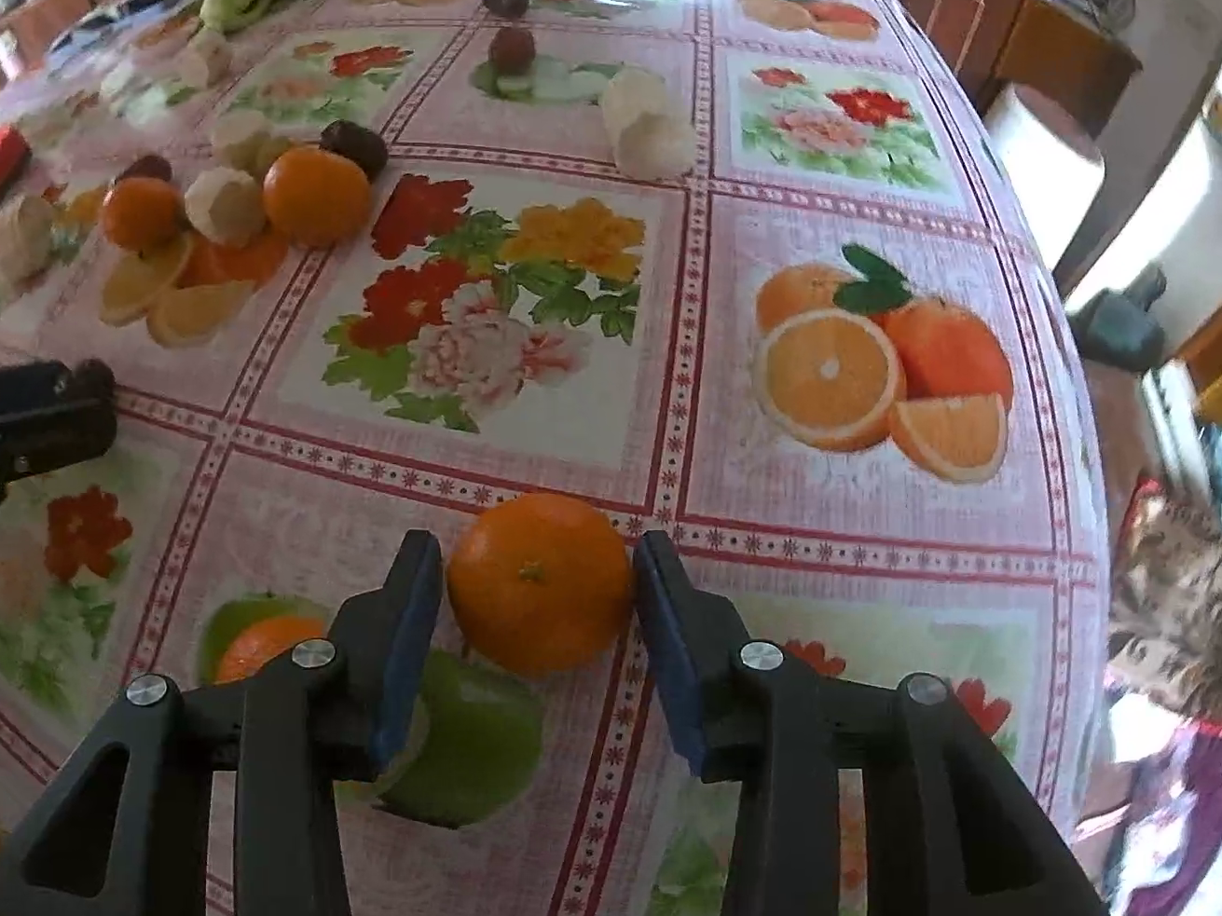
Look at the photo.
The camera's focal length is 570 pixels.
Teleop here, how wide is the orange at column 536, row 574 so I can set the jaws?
3.4 cm

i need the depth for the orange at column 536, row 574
9.7 cm

